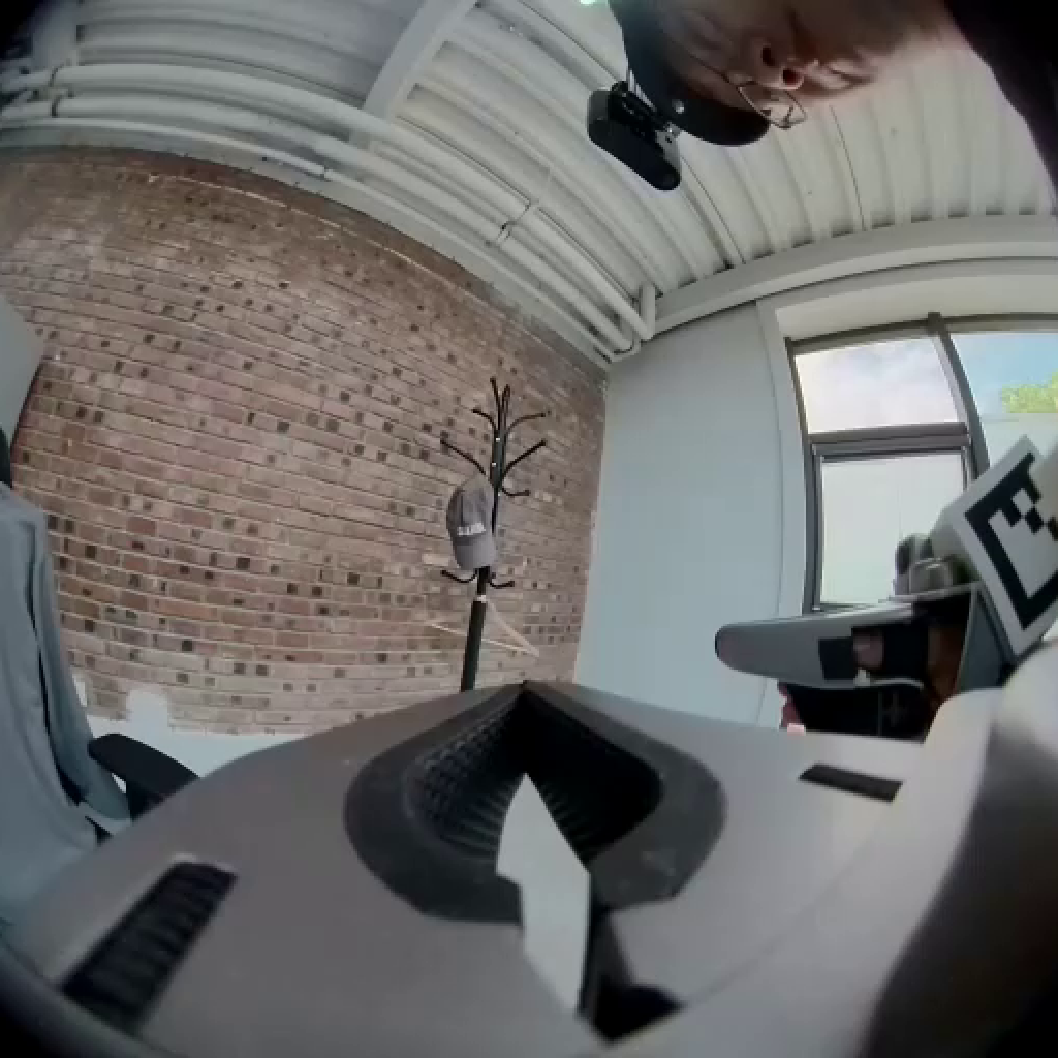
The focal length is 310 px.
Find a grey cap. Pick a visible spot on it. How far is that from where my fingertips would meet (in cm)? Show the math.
Where the fingertips would meet: pixel (547, 673), depth ≈ 11.0 cm
Grey cap: pixel (470, 513), depth ≈ 92.3 cm
Forward = object depth - fingertip depth = 92.3 - 11.0 = 81.3 cm
Right of the fingertips ≈ -17.7 cm
Down from the fingertips ≈ -10.4 cm
Total distance = √(forward² + right² + down²) = √(81.3² + (-17.7)² + (-10.4)²) = 83.9 cm
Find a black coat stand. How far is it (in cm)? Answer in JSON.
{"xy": [503, 428], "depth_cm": 113.5}
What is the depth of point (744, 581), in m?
1.331
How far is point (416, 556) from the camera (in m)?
1.238
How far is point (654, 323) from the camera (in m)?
1.648
